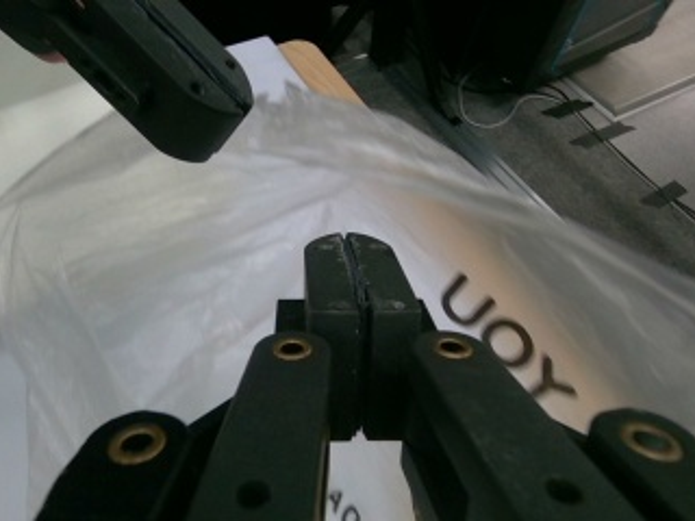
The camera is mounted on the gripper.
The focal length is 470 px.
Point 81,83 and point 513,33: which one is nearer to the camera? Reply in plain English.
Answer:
Point 81,83 sits closer.
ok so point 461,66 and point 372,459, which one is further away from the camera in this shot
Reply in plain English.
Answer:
That would be point 461,66.
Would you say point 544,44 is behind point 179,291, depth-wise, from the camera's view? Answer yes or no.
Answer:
yes
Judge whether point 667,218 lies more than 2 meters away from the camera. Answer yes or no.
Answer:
no
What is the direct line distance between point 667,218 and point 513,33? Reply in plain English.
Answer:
It comes to 0.69 meters.
